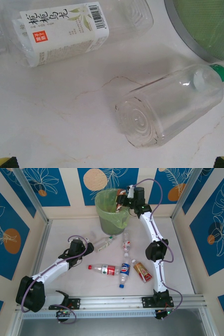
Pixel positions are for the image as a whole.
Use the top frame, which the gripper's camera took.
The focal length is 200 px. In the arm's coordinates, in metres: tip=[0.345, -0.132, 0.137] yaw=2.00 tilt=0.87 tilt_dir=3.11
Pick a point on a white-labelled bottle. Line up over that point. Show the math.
White-labelled bottle: at (59, 29)
Spot straight below the gripper: (59, 162)
Error right in the picture ≈ -0.019 m
Error up in the picture ≈ 0.117 m
Picture right, in the arm's axes = (cos(yaw), sin(yaw)) = (cos(2.00), sin(2.00)) = (-0.416, 0.909)
Picture up, in the arm's axes = (-sin(yaw), cos(yaw)) = (-0.909, -0.416)
Move = error right * picture right + error up * picture up = -0.019 * (-0.416, 0.909) + 0.117 * (-0.909, -0.416) = (-0.098, -0.066) m
Target = tip + move = (0.345, -0.132) + (-0.098, -0.066) = (0.247, -0.198) m
Length of the move = sqrt((-0.098)^2 + (-0.066)^2) = 0.118 m
Lined up already (within 0.02 m)? 0.118 >= 0.02, so no
